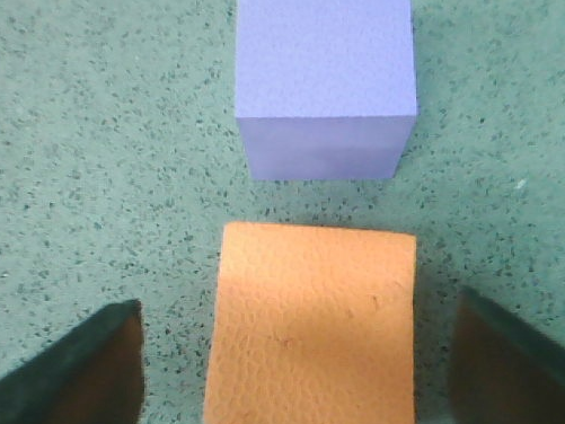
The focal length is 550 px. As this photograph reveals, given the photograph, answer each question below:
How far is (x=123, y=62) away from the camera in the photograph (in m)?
0.261

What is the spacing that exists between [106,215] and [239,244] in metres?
0.094

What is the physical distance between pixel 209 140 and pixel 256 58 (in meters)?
0.066

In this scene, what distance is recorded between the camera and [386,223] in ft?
0.761

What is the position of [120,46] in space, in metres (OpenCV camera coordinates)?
(-0.077, -0.078, 0.264)

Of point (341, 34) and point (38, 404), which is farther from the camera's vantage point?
point (341, 34)

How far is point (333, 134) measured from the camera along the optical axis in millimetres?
194

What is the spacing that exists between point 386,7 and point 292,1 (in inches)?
1.29

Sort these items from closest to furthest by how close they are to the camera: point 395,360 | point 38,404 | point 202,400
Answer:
point 38,404 → point 395,360 → point 202,400

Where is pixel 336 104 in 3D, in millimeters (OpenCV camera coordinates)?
(18, -36, 182)

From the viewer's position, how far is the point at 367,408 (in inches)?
6.03

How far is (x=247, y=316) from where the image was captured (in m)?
0.163

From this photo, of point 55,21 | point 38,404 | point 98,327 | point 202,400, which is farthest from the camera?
point 55,21

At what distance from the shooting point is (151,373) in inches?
8.59

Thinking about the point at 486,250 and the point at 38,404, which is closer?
the point at 38,404

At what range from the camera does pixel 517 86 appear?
0.247 meters

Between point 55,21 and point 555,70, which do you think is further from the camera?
point 55,21

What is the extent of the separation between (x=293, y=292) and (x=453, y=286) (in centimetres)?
8.9

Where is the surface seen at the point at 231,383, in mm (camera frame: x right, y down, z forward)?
(-14, 49, 157)

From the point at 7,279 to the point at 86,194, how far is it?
46mm

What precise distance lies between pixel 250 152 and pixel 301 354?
3.31 inches

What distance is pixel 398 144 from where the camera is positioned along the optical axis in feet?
0.663

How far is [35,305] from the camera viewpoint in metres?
0.229
